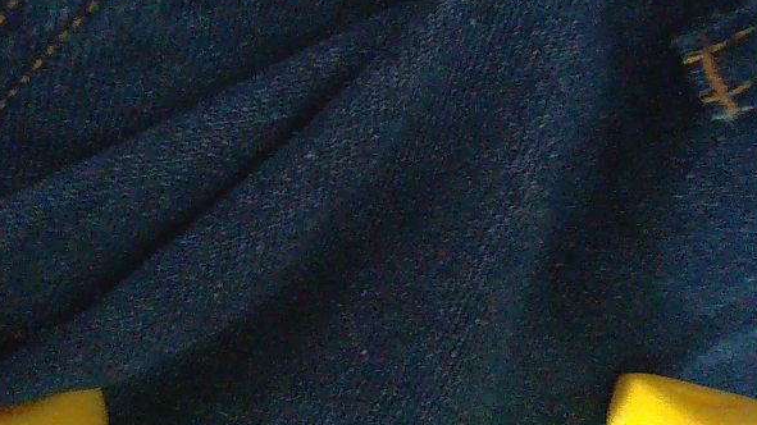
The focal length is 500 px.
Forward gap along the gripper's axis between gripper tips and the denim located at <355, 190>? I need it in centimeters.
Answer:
0.5 cm
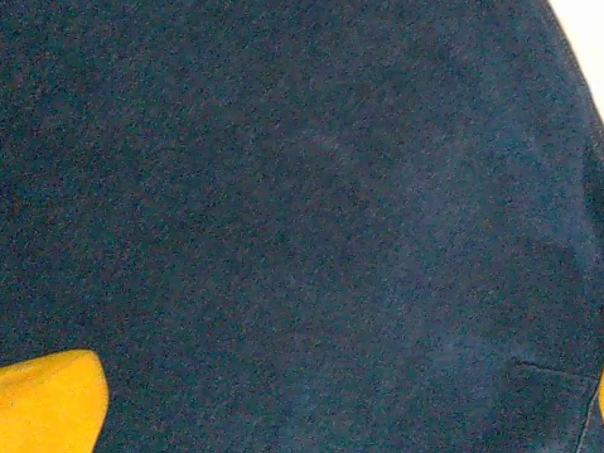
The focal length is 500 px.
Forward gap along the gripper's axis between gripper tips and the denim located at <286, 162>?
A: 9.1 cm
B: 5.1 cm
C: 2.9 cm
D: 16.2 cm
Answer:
A
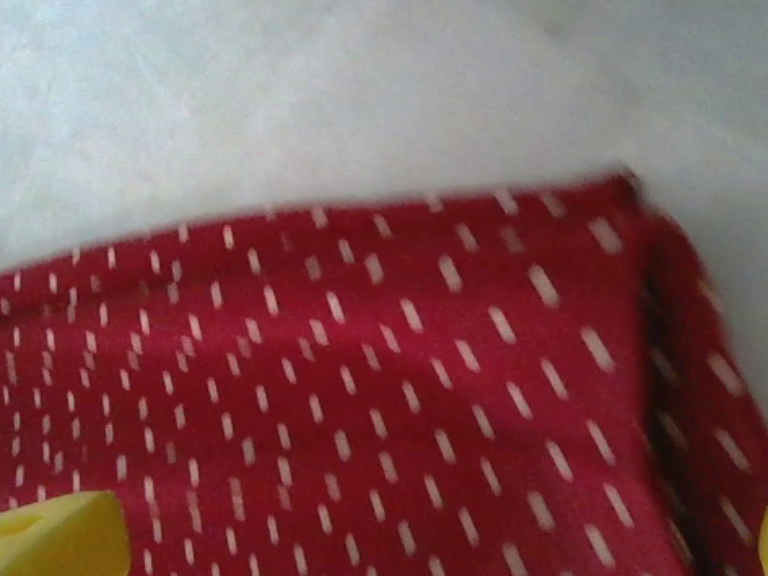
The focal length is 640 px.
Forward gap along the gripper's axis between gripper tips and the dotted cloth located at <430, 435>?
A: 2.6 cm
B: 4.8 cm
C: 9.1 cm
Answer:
B
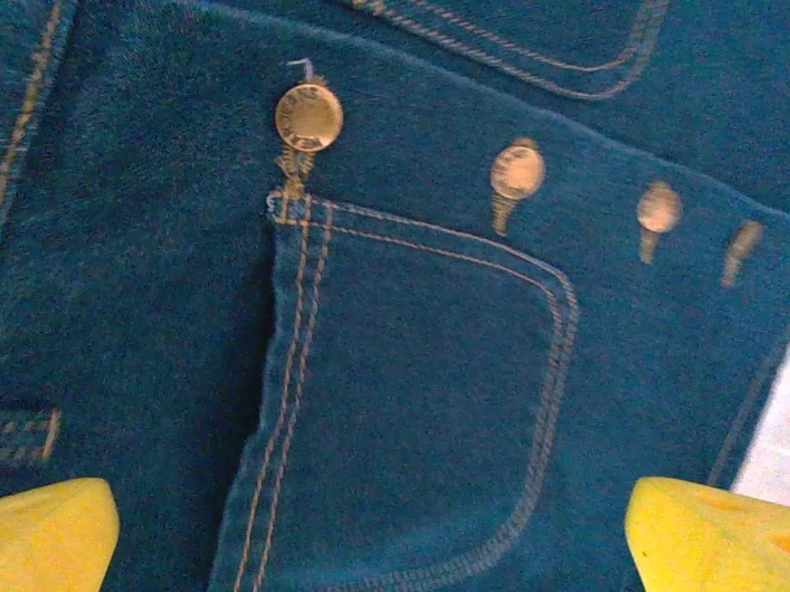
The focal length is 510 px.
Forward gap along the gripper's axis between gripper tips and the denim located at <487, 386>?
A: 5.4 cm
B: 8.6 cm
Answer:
B
